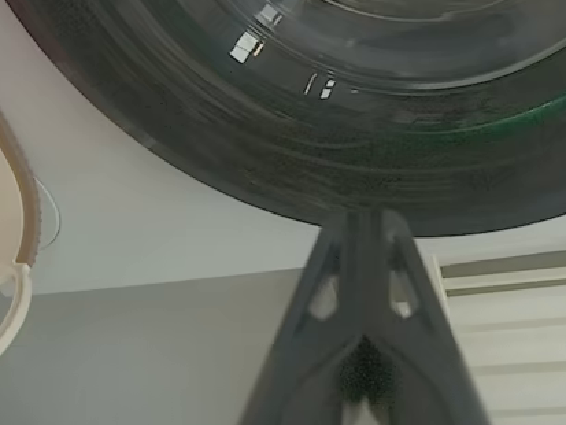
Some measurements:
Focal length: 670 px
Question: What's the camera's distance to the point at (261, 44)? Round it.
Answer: roughly 43 centimetres

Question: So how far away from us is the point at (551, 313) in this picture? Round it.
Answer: roughly 200 centimetres

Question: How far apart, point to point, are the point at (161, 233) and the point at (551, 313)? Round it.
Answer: roughly 173 centimetres

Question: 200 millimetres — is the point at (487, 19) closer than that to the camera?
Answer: no

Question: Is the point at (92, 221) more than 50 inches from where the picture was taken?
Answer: no

